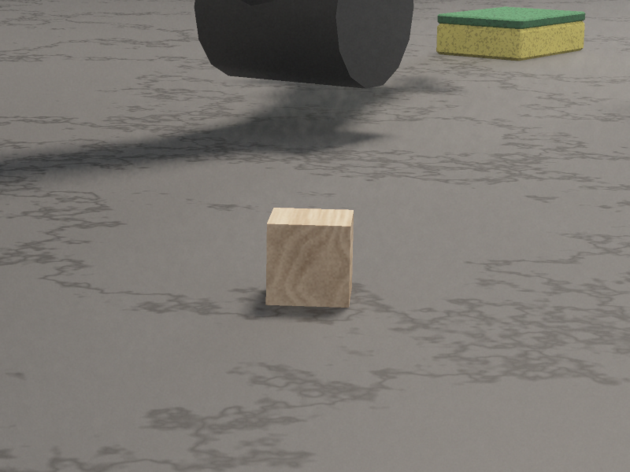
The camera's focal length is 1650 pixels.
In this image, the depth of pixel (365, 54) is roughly 696 mm.
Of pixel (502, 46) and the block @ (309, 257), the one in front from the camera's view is the block @ (309, 257).
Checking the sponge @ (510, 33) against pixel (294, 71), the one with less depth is pixel (294, 71).
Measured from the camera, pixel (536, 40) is 1054 mm away.
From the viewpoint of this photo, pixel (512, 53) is 1040 mm away.
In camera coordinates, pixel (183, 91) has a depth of 861 mm.
